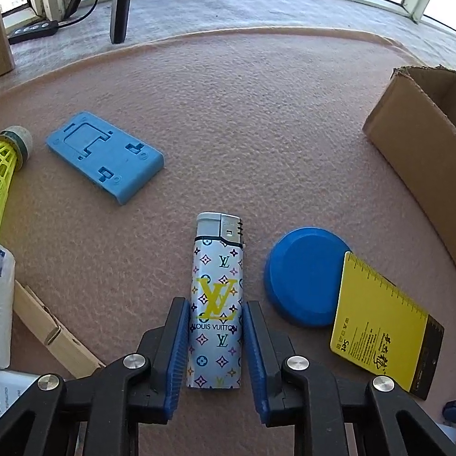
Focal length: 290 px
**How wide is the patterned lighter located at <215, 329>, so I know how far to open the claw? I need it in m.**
Probably around 0.022 meters.

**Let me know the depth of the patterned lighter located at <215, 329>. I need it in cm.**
Depth: 11.4 centimeters.

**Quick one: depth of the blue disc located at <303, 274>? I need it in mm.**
123 millimeters or so.

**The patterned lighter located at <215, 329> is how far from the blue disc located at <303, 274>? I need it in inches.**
Straight line: 1.8 inches.

